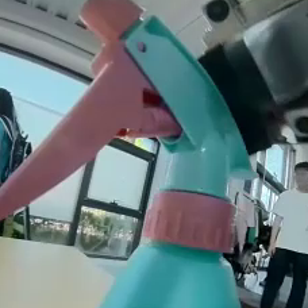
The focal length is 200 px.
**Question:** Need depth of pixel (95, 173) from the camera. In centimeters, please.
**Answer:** 252 centimeters or so.

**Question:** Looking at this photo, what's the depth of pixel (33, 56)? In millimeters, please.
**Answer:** Approximately 2321 millimeters.

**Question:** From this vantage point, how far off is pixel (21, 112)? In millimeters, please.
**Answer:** Estimated at 2175 millimeters.

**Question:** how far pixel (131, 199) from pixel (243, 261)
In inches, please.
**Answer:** roughly 90 inches

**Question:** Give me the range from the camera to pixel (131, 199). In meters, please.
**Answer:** The depth is 2.78 meters.

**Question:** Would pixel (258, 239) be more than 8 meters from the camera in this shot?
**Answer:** no

